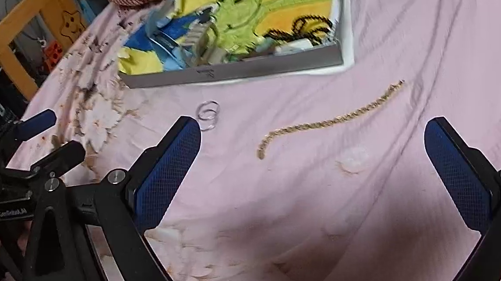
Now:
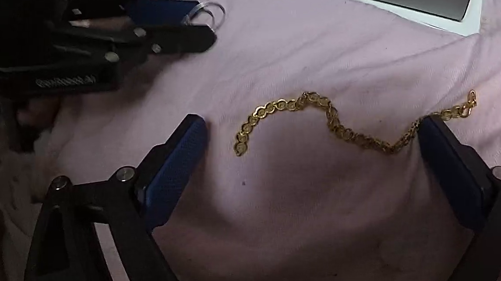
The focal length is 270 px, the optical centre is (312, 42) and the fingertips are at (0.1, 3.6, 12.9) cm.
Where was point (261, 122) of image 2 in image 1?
[267, 141]
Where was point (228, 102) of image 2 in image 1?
[247, 142]
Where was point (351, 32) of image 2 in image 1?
[291, 89]
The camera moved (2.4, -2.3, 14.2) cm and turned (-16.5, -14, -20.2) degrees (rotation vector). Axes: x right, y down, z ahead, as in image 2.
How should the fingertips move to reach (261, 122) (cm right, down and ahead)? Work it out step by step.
Same point in image 1: (267, 141)
Lens distortion: too large to triangulate
Depth ≈ 11.8 cm
Right of the camera ≈ -2.3 cm
Down from the camera ≈ 3.7 cm
From the fingertips = (right, down, depth) − fingertips = (-2.3, 3.7, 11.8) − (0.1, 3.6, 12.9) = (-2.4, 0.1, -1.1) cm
Between the fingers? maybe
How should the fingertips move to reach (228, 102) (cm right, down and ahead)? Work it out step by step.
Same point in image 1: (247, 142)
Lens distortion: too large to triangulate
Depth ≈ 12.8 cm
Right of the camera ≈ -4.2 cm
Down from the camera ≈ 3.0 cm
From the fingertips = (right, down, depth) − fingertips = (-4.2, 3.0, 12.8) − (0.1, 3.6, 12.9) = (-4.3, -0.6, -0.1) cm
Between the fingers? maybe
